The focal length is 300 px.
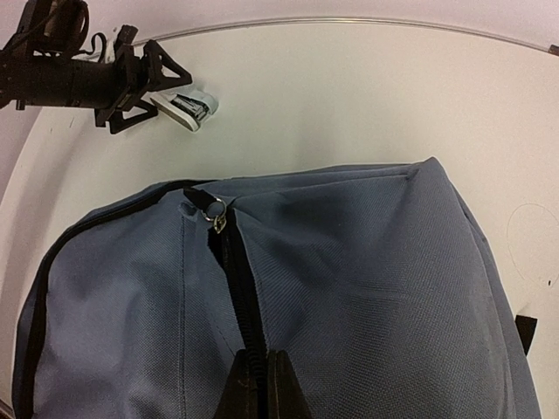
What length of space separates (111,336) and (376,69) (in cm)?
44.2

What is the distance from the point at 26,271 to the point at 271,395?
19.25 inches

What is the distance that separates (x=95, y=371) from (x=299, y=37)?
0.51 metres

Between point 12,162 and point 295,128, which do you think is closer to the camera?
point 295,128

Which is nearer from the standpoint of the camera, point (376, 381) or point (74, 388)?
point (376, 381)

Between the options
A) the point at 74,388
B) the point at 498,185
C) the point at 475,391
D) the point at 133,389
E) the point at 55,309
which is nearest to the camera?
the point at 475,391

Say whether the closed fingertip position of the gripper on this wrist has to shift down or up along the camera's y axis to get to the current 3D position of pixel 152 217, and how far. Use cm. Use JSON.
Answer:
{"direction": "up", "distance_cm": 4.5}

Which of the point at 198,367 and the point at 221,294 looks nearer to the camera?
the point at 198,367

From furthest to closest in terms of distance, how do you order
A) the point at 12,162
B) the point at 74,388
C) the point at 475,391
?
the point at 12,162
the point at 74,388
the point at 475,391

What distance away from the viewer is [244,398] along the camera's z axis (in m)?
0.07

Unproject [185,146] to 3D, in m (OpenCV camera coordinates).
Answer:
(-0.117, -0.085, 0.384)

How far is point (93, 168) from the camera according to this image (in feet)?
1.32

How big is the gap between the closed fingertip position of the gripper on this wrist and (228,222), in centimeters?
10.8

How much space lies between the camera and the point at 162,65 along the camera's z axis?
32.9 centimetres

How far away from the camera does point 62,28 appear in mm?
210

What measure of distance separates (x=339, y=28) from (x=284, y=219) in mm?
382

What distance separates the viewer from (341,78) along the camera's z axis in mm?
386

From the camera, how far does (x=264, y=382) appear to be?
72 millimetres

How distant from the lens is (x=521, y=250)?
0.851 ft

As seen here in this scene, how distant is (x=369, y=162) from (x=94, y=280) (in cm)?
30.1

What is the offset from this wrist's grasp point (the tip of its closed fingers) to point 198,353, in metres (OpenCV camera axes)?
(-0.046, 0.033, 0.066)

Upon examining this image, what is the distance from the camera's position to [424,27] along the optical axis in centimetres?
40.9

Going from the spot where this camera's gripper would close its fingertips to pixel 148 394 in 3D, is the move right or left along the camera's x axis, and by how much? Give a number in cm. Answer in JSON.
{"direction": "left", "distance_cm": 7.7}

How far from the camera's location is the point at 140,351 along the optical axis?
0.16 metres

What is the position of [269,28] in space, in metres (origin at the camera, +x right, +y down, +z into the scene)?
(-0.006, -0.314, 0.457)

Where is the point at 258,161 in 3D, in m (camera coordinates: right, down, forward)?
(-0.018, -0.058, 0.355)

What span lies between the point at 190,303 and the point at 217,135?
0.26 m
